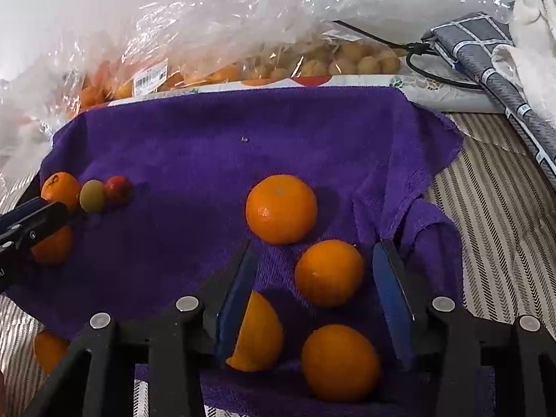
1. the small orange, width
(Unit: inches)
1.3 in
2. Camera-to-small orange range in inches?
5.0 in
